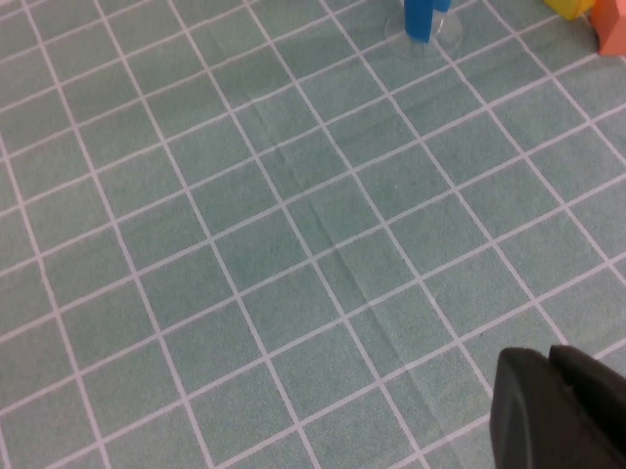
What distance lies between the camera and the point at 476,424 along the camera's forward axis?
0.32 m

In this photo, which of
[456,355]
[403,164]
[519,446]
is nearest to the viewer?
[519,446]

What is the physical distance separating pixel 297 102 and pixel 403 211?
11.8cm

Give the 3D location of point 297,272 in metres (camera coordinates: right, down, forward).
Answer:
(-0.011, 0.019, 0.370)

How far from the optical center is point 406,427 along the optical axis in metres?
0.32

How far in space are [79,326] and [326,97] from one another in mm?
228

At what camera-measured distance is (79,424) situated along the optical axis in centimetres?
33.7

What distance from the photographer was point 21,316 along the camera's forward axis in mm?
370

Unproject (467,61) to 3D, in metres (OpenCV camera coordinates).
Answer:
(0.111, -0.133, 0.437)

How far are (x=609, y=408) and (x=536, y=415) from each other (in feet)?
0.04

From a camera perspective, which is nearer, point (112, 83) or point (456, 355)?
point (456, 355)

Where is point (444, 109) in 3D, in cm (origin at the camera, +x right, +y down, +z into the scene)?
(9.0, -9.3, 41.9)

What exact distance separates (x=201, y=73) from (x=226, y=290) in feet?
0.60

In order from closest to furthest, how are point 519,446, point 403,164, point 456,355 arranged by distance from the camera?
point 519,446 < point 456,355 < point 403,164

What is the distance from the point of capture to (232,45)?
463 millimetres

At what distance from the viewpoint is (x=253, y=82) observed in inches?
17.48

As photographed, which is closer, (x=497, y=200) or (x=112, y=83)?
(x=497, y=200)

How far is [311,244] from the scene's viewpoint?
1.239 feet

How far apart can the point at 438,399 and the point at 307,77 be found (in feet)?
0.82

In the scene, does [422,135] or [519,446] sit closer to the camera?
[519,446]

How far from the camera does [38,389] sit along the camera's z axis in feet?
1.14

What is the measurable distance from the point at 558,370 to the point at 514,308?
0.845ft

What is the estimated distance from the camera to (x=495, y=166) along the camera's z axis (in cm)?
39.4
